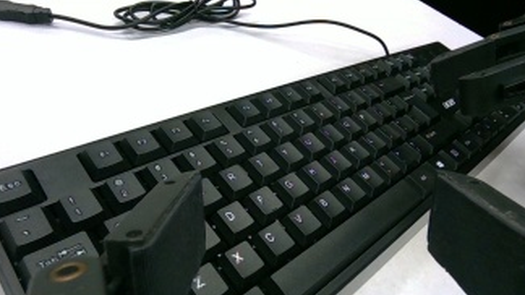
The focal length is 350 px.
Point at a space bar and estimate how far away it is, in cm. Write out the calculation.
Position in the image: (310, 269)
Opposite edges: (333, 230), (354, 255)
Apparent size = sqrt((354 - 333)**2 + (255 - 230)**2) = 33 px
Real size ~ 1.5 cm
Distance = focal length * real size / apparent size = 350 * 1.5 / 33 = 15.9 cm
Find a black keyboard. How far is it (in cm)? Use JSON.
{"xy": [316, 154], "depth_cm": 20.4}
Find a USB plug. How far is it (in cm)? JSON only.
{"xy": [7, 10], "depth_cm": 23.7}
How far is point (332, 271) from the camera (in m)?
0.158
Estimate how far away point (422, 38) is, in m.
0.453
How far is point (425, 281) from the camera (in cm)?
19.0
